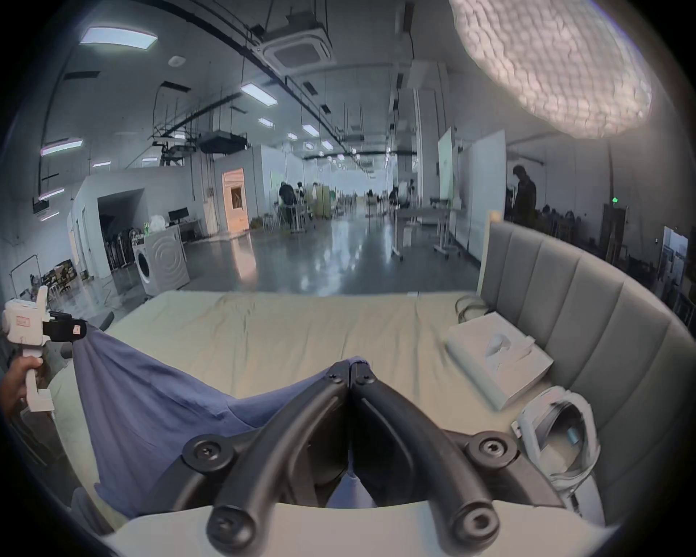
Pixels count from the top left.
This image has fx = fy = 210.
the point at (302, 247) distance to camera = 396 cm.
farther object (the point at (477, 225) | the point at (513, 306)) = The point at (477, 225).
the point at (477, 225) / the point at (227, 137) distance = 720 cm.
